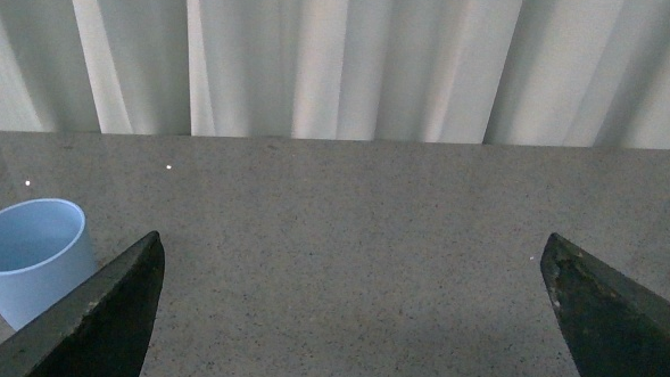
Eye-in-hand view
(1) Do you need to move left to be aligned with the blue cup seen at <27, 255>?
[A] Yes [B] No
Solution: [A] Yes
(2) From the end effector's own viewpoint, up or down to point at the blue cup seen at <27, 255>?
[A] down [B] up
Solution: [A] down
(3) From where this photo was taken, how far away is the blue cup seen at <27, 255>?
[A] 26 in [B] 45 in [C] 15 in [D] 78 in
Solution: [C] 15 in
